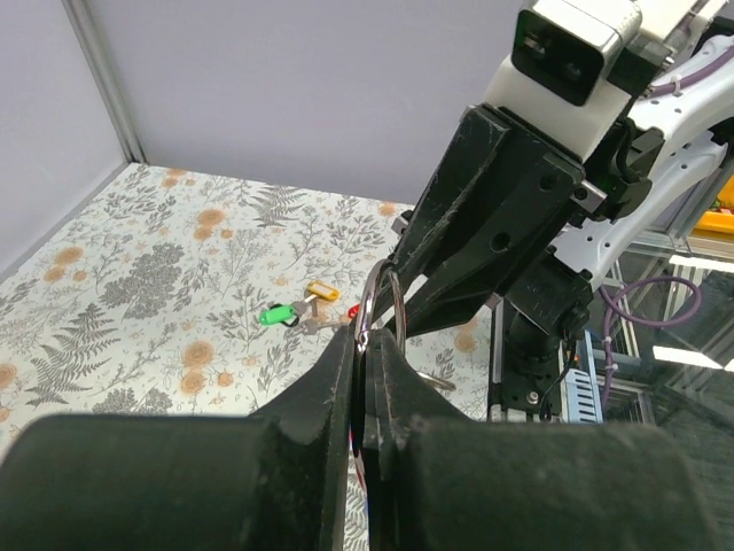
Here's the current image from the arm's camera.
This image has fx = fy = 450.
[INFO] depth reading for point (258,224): 29.5 in
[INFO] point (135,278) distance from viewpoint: 25.9 in
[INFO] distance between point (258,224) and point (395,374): 27.1 in
